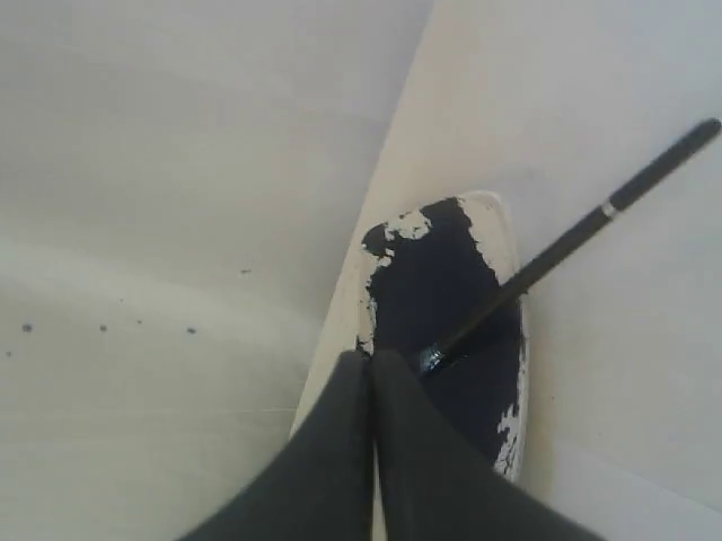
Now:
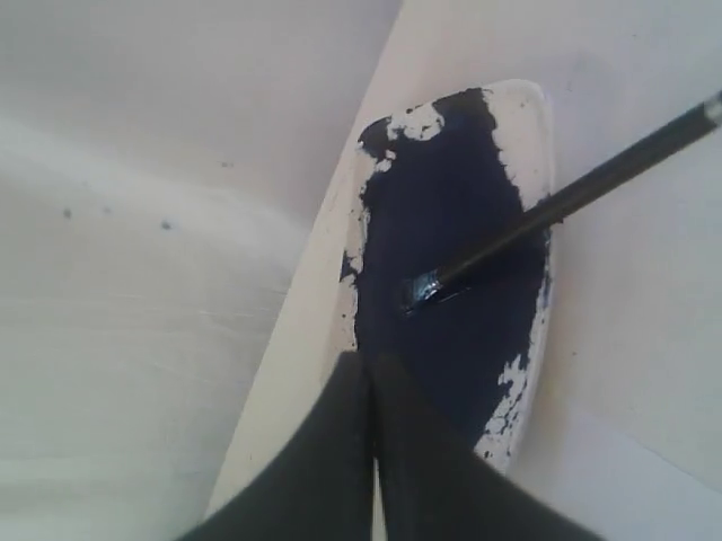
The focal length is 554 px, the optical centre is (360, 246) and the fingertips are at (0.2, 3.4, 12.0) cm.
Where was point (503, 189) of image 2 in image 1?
[483, 272]
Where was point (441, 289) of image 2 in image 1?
[443, 358]
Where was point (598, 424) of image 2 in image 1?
[578, 452]
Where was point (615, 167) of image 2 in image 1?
[559, 243]
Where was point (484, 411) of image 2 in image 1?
[490, 458]
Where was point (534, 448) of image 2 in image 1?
[532, 482]
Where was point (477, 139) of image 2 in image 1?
[458, 235]
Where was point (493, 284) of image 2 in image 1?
[484, 349]
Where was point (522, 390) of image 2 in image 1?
[516, 434]
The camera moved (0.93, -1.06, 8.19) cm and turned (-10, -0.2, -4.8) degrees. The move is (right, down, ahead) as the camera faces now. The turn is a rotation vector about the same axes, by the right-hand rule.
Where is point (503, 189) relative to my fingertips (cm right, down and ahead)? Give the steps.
Match in image 1: (483, 272)
Lens distortion: small
Without the rotation = (483, 272) rotated by (10, 0.2, 4.8) degrees = (487, 185)
Parallax in x = 487 - 503 = -16 px
Pixels from centre = 487 - 360 = 127 px
Depth = (focal length × move right - pixels from centre × move ahead) / parallax = (554 × 0.93 - 127 × 8.19) / (-16) = (515.22 - 1040.13) / (-16) = -524.91 / (-16) = 32.8 cm
Right of the camera = (x - centre x) × depth / focal length = (503 - 360) × 32.8 / 554 = 8.5 cm
Down from the camera = (y - centre y) × depth / focal length = (189 - 246) × 32.8 / 554 = -3.4 cm
From the fingertips = (right, down, depth) - fingertips = (8.5, -3.4, 32.8) - (0.2, 3.4, 12.0) = (8.3, -6.8, 20.8) cm
Between the fingers? no
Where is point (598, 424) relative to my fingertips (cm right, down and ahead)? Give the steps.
Match in image 1: (578, 452)
Lens distortion: small
Without the rotation = (578, 452) rotated by (10, 0.2, 4.8) degrees = (556, 364)
Parallax in y = 364 - 424 = -60 px
Pixels from centre = 364 - 246 = 118 px
Depth = (focal length × move down - pixels from centre × move ahead) / parallax = (554 × (-1.06) - 118 × 8.19) / (-60) = (-587.24 - 966.42) / (-60) = -1553.66 / (-60) = 25.9 cm
Right of the camera = (x - centre x) × depth / focal length = (598 - 360) × 25.9 / 554 = 11.1 cm
Down from the camera = (y - centre y) × depth / focal length = (424 - 246) × 25.9 / 554 = 8.3 cm
From the fingertips = (right, down, depth) - fingertips = (11.1, 8.3, 25.9) - (0.2, 3.4, 12.0) = (10.9, 4.9, 13.9) cm
Between the fingers? no
